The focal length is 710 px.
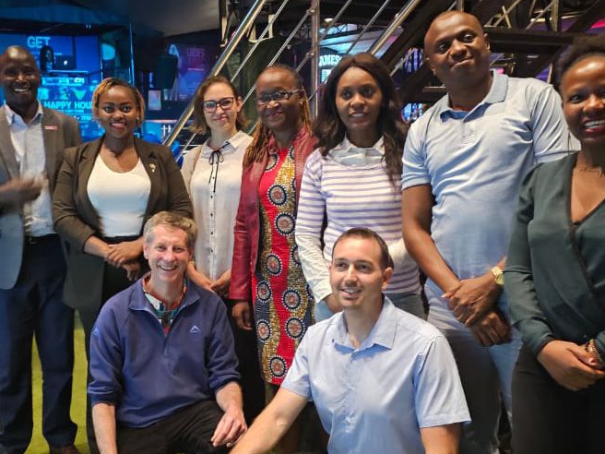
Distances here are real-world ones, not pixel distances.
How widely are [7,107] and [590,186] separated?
2.28 m

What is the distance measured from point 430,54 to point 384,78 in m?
0.26

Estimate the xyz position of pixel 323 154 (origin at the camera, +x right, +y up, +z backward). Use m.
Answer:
(0.07, 0.23, -2.31)

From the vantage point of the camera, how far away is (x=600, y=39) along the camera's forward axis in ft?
4.98

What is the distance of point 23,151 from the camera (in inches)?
113

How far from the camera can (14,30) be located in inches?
314

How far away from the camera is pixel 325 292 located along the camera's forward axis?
2.22m

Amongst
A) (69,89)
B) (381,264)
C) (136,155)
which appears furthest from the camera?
(69,89)

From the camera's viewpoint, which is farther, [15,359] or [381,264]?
[15,359]

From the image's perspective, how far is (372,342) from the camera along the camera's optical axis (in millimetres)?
1871

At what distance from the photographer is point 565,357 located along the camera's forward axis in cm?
144

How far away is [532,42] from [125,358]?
2492 millimetres

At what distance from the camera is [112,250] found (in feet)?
8.69

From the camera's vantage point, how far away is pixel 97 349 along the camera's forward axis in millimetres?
2388

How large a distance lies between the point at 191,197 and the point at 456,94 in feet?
4.41

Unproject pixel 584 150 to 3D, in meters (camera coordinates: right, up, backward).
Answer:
(0.61, 0.17, -1.52)

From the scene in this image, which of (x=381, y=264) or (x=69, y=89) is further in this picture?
(x=69, y=89)

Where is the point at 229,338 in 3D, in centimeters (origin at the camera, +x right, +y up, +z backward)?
(-25, -39, -249)

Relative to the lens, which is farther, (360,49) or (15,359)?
(360,49)

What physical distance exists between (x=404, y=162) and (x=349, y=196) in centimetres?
24

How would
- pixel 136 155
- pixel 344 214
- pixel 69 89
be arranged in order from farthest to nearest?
pixel 69 89
pixel 136 155
pixel 344 214

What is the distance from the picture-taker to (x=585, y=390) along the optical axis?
1474 millimetres

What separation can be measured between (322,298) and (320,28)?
209 cm
